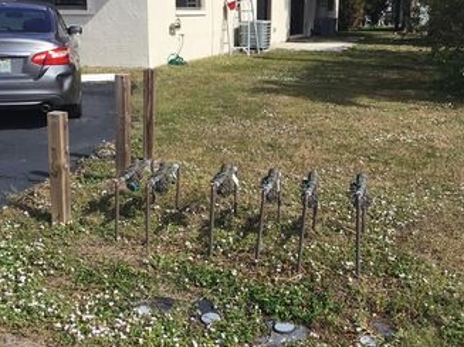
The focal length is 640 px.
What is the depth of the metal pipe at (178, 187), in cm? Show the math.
Edges: (177, 164), (177, 210)
Actual size ≈ 34.0 cm
Size in pixels = 210 - 164 = 46 px
Depth = focal length * actual size / size in pixels = 640 * 34.0 / 46 = 473.0 cm
